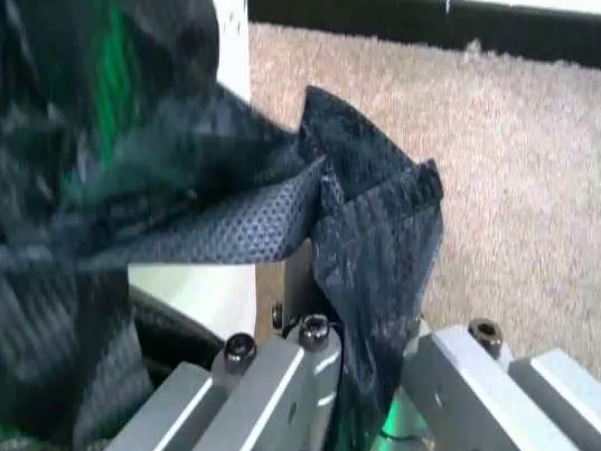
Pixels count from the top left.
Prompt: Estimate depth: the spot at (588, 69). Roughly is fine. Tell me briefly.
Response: About 46 cm from the camera.

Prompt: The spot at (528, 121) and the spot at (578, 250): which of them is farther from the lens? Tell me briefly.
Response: That would be the spot at (528, 121).

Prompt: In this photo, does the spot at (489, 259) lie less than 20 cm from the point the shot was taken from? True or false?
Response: False

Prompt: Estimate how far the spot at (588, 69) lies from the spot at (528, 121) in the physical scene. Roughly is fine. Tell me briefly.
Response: Just about 12 cm.

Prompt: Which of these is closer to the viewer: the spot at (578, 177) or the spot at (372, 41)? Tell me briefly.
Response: The spot at (578, 177) is closer.

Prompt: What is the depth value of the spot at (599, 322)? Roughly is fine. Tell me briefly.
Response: It's 32 cm away.

